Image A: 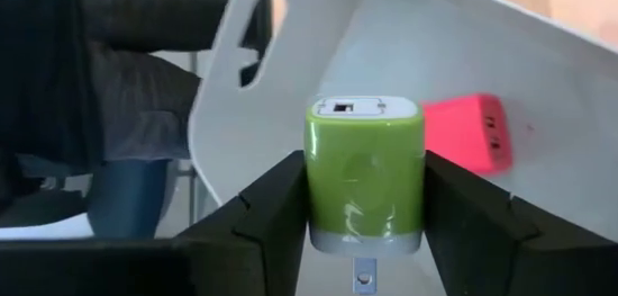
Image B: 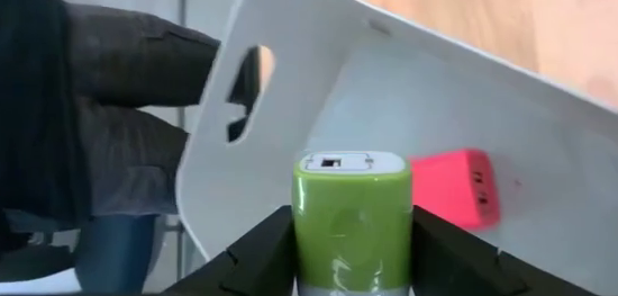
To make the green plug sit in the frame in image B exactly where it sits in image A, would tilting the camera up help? no
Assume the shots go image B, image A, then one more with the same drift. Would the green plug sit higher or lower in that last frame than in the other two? higher
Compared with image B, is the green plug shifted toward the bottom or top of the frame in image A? top
